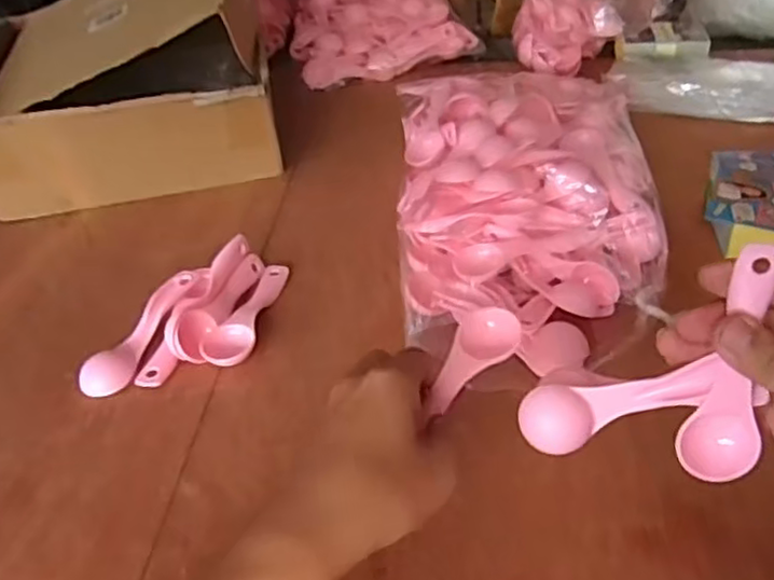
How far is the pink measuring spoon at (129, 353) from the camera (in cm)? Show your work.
Edges: (199, 269), (79, 390)
Physical span across the view ≈ 11.8 cm
Span in pixels = √((199 − 79)² + (390 − 269)²) = 170 px
Focal length ≈ 720 px
Depth = focal length × physical span / span in pixels = 720 × 11.8 / 170 = 50.0 cm
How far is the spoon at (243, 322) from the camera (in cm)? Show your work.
Edges: (289, 269), (206, 361)
Physical span across the view ≈ 8.9 cm
Span in pixels = √((289 − 206)² + (361 − 269)²) = 124 px
Depth = focal length × physical span / span in pixels = 720 × 8.9 / 124 = 51.7 cm
